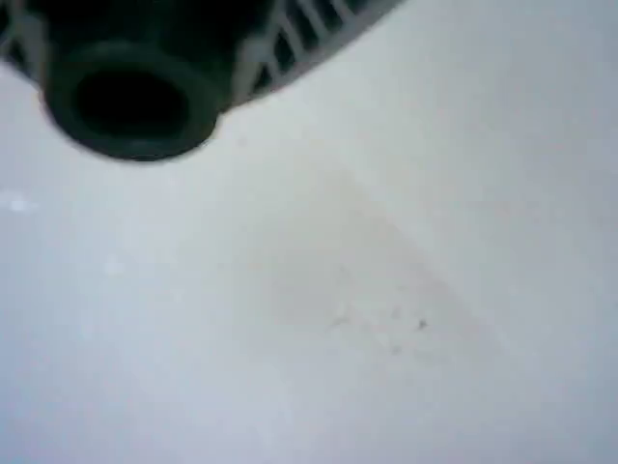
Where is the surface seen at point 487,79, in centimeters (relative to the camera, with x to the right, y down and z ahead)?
(7.7, -7.0, 20.0)

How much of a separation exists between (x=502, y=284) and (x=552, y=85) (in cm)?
9.5

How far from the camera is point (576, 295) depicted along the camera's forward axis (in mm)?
211

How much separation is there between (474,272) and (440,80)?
0.09 meters

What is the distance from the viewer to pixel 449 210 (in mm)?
214

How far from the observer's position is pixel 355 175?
21.8cm

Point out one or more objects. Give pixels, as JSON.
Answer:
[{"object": "held sleeve", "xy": [130, 101]}]

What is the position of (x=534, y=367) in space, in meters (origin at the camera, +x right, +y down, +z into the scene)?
(0.109, 0.069, 0.221)

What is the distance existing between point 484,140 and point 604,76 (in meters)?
0.06

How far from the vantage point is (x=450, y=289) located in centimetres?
22.1

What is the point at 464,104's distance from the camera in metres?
0.20

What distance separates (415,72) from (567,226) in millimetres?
102

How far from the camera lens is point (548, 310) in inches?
8.46

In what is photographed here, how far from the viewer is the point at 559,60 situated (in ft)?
0.64

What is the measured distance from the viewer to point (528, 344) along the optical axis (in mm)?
220
